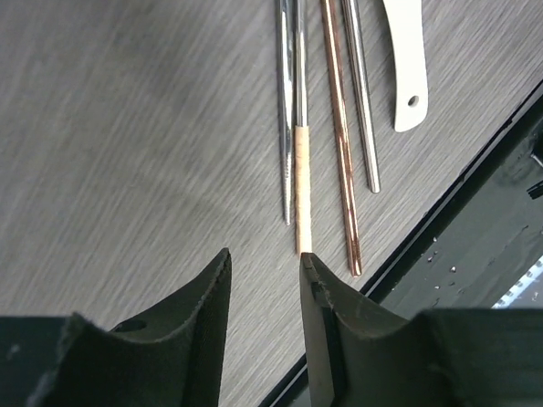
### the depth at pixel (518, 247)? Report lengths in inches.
10.4 inches.

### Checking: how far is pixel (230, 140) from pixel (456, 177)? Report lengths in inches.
5.7 inches.

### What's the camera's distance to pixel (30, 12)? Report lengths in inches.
5.0 inches.

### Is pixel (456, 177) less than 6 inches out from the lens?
No.

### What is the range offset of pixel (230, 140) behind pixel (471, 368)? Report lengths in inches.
5.4 inches.

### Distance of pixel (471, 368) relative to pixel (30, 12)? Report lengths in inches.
6.4 inches.

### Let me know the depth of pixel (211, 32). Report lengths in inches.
5.7 inches.

